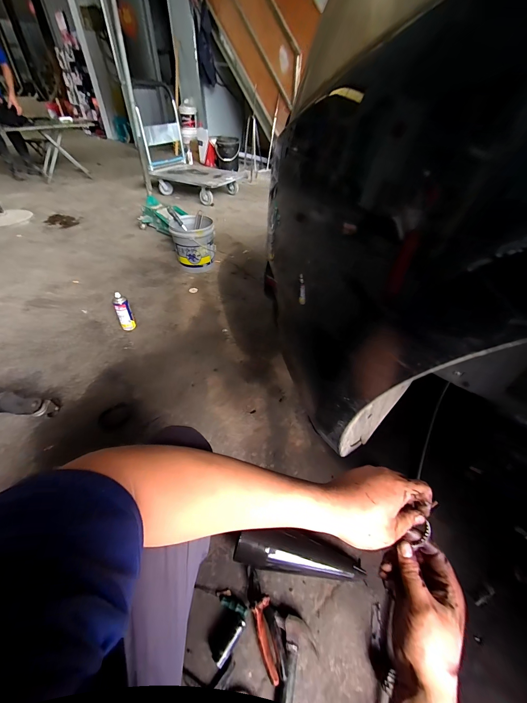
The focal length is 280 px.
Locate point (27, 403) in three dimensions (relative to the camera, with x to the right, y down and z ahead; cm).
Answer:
(-74.4, 16.4, 87.3)

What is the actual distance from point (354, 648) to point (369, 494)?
57.8 centimetres

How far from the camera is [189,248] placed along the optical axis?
5.091ft

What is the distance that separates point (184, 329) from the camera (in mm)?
1291

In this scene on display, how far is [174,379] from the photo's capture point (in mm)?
1080

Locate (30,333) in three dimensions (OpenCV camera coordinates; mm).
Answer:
(-1053, -80, 1250)

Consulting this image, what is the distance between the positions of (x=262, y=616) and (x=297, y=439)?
0.437 meters

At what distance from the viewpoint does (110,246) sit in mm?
1825

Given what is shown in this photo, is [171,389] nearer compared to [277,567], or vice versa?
[277,567]

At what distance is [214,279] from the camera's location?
158.7 centimetres

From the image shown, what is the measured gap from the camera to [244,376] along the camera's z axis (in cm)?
109.9

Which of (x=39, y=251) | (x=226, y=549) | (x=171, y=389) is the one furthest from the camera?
(x=39, y=251)

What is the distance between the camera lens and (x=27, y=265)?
1.659m

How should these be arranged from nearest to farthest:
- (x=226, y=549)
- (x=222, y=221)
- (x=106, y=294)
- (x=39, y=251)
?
(x=226, y=549), (x=106, y=294), (x=39, y=251), (x=222, y=221)

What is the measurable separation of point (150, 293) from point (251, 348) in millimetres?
694

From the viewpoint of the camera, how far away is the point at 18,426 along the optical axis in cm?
92.3

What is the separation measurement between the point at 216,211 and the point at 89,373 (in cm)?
194.3

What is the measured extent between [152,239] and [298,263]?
194.3cm

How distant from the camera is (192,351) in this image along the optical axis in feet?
3.906

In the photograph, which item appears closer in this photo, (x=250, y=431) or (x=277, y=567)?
(x=277, y=567)

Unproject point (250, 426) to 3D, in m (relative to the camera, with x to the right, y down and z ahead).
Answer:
(-0.044, 0.256, 0.946)

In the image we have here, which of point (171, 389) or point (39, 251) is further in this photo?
point (39, 251)

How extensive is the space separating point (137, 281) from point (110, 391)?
765 mm
